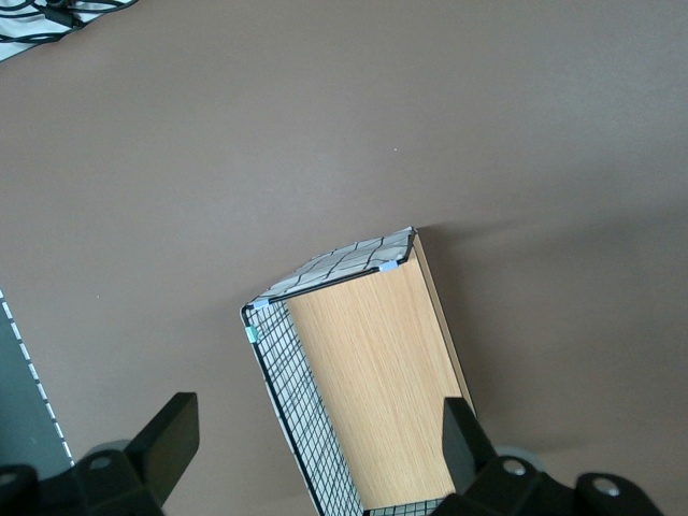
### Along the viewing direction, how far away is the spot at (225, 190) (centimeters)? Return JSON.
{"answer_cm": 61}

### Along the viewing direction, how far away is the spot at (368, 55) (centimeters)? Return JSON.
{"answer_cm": 54}

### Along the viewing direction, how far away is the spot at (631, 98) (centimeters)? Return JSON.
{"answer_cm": 50}

